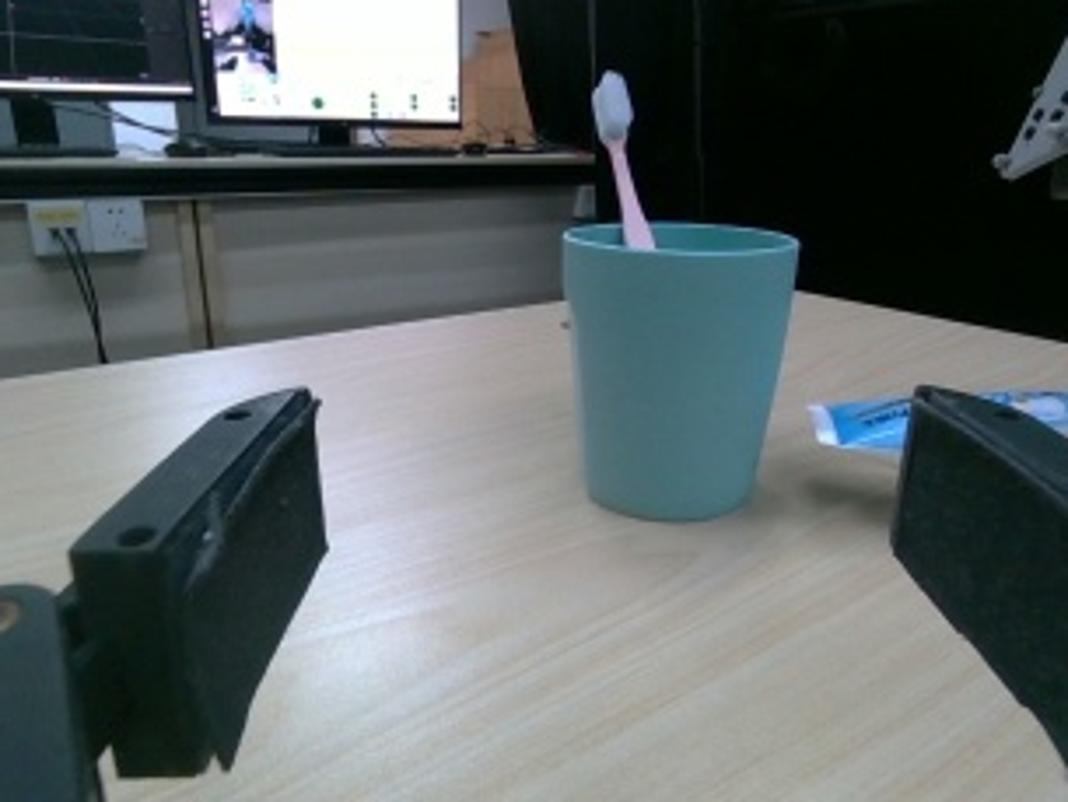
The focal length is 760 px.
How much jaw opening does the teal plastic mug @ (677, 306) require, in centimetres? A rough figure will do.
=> 7cm
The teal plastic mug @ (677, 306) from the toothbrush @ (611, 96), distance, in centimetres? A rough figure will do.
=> 12cm
